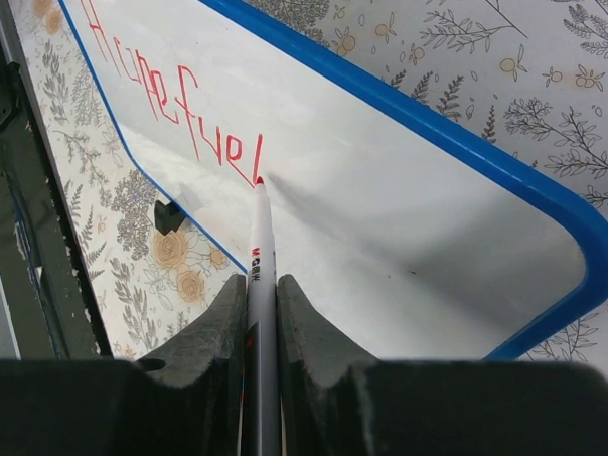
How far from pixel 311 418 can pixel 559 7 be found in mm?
309

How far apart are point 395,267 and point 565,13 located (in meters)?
0.21

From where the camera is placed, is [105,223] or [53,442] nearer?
[53,442]

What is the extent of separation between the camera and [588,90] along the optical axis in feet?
0.86

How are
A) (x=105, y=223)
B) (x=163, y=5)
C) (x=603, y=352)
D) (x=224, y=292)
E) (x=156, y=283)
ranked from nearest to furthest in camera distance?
(x=224, y=292) < (x=163, y=5) < (x=603, y=352) < (x=156, y=283) < (x=105, y=223)

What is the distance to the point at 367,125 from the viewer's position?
0.414 ft

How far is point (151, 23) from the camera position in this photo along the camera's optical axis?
18.3 cm

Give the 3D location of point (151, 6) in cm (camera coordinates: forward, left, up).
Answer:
(17.4, 6.3, 9.1)

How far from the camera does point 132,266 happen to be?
0.40m

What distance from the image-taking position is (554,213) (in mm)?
102

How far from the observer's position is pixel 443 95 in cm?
29.4

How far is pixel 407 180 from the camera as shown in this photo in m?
0.13

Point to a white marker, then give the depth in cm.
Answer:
(261,232), 15.8 cm

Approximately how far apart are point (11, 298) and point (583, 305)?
1.786 ft

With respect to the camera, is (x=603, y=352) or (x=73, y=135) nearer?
(x=603, y=352)

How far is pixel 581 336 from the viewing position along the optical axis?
0.25 meters

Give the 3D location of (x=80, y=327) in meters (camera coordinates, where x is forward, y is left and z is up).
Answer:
(0.421, 0.227, -0.101)

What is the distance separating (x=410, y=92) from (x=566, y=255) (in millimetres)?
220
